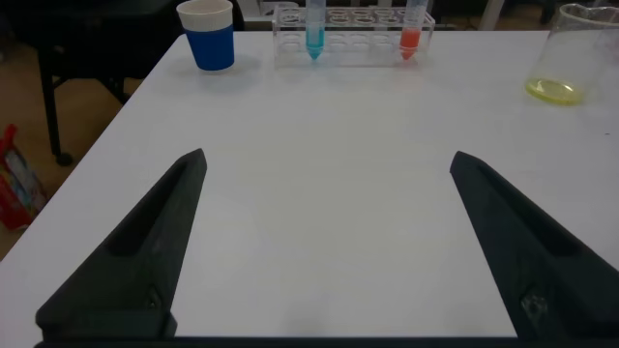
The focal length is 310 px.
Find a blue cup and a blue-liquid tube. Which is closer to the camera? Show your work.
Blue cup: pixel (205, 14), depth ≈ 41.2 cm
Blue-liquid tube: pixel (316, 43), depth ≈ 47.5 cm
Depths: 41.2 < 47.5
Answer: blue cup
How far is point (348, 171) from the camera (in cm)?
32.6
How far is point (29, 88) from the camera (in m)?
1.921
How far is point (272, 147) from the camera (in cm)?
35.4
